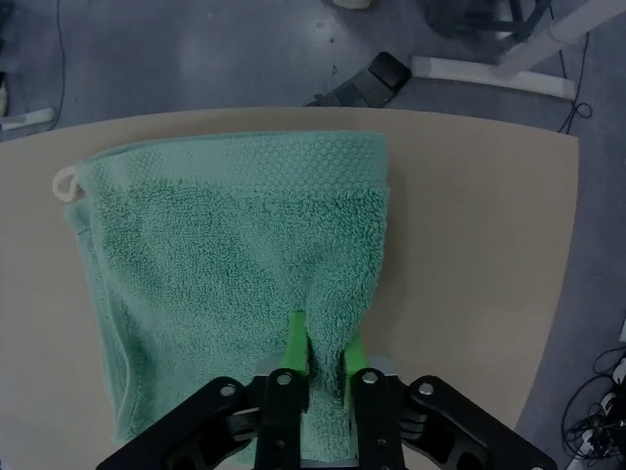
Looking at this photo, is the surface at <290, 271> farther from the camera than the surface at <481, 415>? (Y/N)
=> Y
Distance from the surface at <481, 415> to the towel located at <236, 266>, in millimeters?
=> 112 millimetres
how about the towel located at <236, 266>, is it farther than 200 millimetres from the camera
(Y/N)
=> N
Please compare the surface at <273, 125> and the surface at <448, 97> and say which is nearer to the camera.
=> the surface at <273, 125>
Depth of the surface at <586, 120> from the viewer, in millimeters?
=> 837 millimetres
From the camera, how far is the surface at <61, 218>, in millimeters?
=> 204 millimetres
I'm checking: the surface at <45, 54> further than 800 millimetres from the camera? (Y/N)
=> Y
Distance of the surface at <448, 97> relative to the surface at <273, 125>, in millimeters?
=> 933 millimetres
